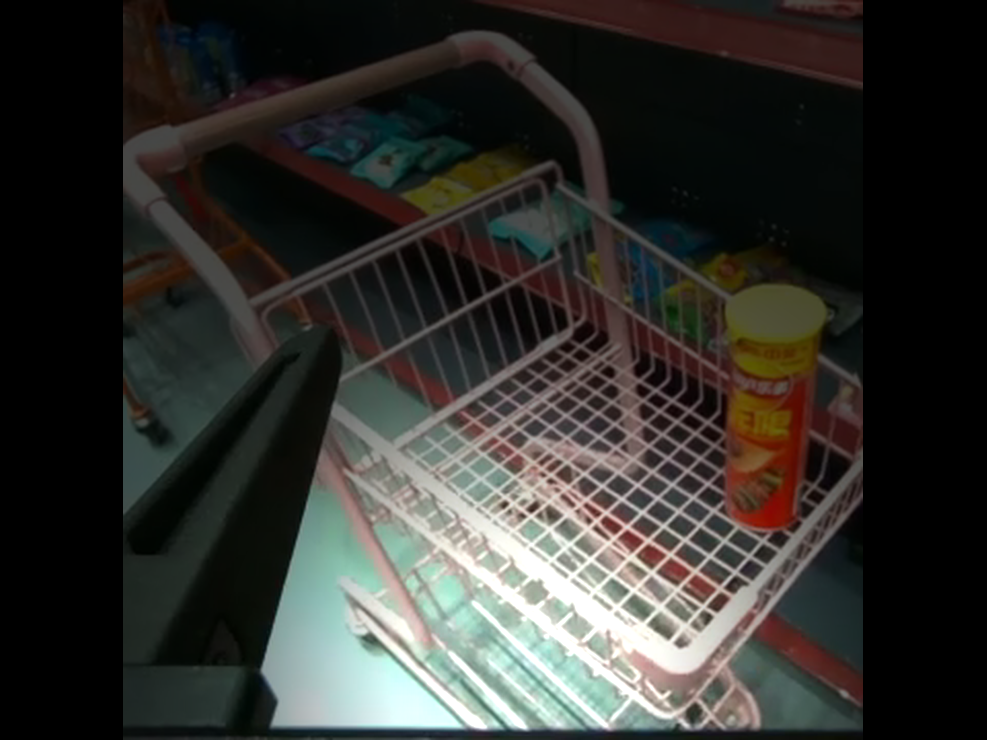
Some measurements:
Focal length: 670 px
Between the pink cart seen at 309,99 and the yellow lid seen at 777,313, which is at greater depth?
Checking the pink cart seen at 309,99 against the yellow lid seen at 777,313, the farther from the camera turns out to be the pink cart.
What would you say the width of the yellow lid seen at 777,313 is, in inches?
Side to side, the width of the yellow lid seen at 777,313 is about 2.7 inches.
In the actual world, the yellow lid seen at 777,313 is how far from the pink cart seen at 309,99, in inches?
A string stretched from the yellow lid seen at 777,313 to the pink cart seen at 309,99 would measure 17.8 inches.
